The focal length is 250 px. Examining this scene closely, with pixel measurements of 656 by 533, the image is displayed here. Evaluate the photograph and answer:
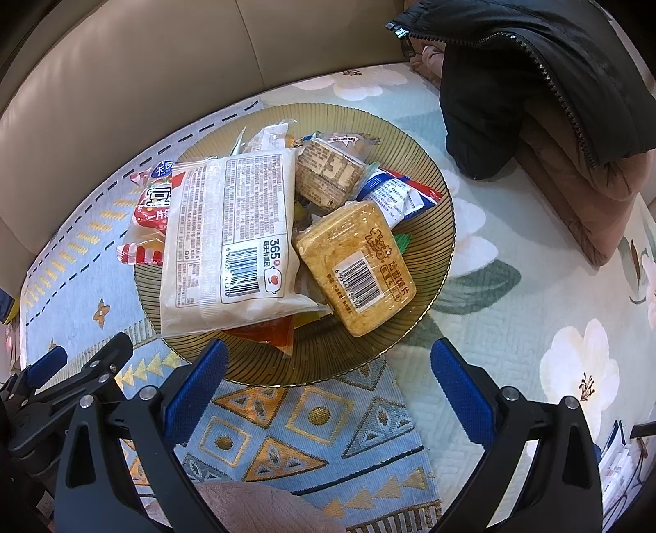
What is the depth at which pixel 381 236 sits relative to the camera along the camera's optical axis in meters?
0.160

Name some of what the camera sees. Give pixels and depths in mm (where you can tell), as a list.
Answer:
- black jacket (513, 82)
- red-striped bun pack (148, 213): 163 mm
- yellow cake pack (357, 267): 158 mm
- blue-white packet (398, 197): 192 mm
- big white bread bag (230, 242): 151 mm
- brown-wrapped bar (328, 172): 188 mm

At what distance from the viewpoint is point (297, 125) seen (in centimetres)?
25.6

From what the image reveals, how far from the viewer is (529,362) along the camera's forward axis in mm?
187

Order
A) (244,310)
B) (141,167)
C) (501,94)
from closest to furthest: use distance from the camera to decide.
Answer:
1. (244,310)
2. (501,94)
3. (141,167)

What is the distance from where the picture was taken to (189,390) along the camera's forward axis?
0.230ft

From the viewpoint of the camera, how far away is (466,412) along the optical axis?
0.071m

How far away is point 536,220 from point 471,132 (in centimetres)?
15.0

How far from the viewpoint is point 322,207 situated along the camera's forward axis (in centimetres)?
19.8

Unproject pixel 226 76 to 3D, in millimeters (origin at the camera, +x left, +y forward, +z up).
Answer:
(178, 318, 333)

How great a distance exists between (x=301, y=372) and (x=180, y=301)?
9.4cm

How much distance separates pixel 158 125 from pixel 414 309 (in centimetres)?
49.6

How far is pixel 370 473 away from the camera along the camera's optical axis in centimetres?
15.9

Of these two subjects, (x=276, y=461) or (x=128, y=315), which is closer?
(x=276, y=461)

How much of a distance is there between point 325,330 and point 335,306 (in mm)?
46

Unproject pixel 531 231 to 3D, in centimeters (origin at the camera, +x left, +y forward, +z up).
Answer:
(-26.5, 25.1, 4.7)

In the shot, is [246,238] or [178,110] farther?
[178,110]

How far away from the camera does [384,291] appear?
0.543 ft
